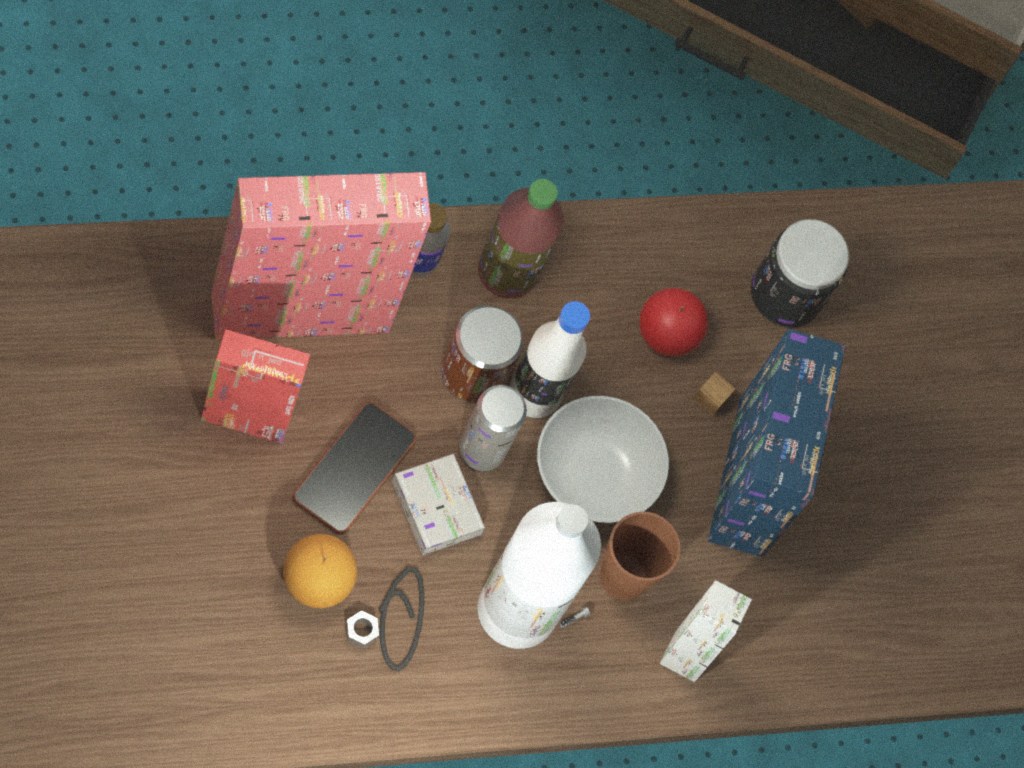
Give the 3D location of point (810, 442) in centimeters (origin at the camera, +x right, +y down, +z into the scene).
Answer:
(31.2, 6.1, 334.2)

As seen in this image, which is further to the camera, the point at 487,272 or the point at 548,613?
the point at 487,272

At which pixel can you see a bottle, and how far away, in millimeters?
(539, 574), 3215 millimeters

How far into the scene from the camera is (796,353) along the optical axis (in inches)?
132.90

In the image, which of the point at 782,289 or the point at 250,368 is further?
the point at 782,289

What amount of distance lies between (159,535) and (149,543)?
0.014 metres

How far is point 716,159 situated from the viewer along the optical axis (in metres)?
4.729

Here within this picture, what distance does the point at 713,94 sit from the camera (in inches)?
187.65

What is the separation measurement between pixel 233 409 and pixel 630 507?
0.447 m

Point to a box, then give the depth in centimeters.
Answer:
(777, 443), 333.5 centimeters

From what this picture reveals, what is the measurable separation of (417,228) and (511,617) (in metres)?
0.422

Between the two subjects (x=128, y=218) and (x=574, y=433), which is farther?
(x=128, y=218)

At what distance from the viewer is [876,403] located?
361.1 centimetres

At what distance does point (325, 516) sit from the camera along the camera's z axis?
3440mm

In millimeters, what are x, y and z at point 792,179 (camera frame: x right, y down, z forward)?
(415, -303, 4739)

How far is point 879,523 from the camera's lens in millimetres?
3559

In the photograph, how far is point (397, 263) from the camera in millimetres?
3349

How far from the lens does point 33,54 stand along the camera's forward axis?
4.595 m

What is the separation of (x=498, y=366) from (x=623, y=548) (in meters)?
0.244
